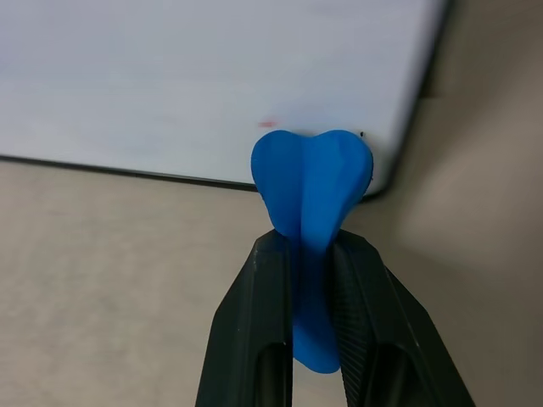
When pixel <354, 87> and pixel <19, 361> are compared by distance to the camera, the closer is pixel <354, 87>.
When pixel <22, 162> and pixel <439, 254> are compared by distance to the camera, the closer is pixel <439, 254>.
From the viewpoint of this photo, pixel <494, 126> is 12.0 centimetres away.
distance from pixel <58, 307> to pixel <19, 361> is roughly 2.4 centimetres
